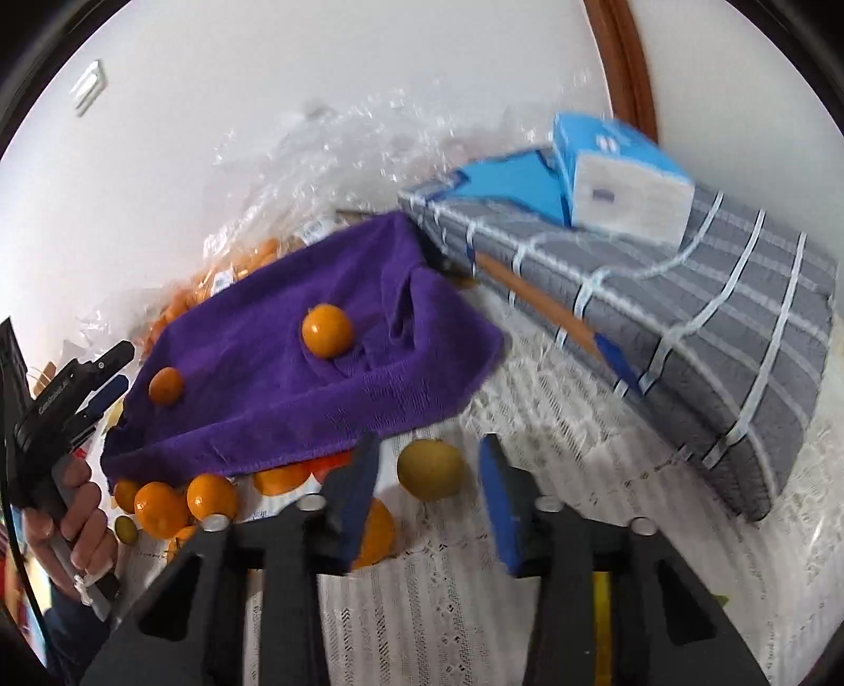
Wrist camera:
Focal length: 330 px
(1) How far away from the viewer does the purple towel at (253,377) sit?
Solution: 0.224 m.
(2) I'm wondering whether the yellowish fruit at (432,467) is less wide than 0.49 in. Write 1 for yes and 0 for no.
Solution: 0
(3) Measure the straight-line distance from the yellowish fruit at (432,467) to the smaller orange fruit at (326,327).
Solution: 0.111 m.
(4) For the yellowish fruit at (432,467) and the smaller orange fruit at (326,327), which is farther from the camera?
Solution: The smaller orange fruit.
